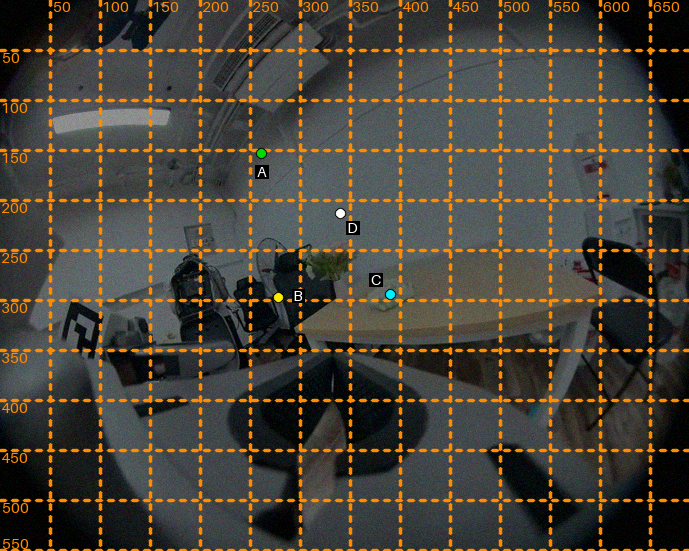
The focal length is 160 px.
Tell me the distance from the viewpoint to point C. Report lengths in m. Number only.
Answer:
0.55
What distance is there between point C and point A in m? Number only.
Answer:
2.66
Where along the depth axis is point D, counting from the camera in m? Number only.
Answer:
1.56
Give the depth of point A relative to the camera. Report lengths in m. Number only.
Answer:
1.93
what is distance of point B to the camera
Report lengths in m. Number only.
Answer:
1.99
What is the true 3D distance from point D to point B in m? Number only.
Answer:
1.27
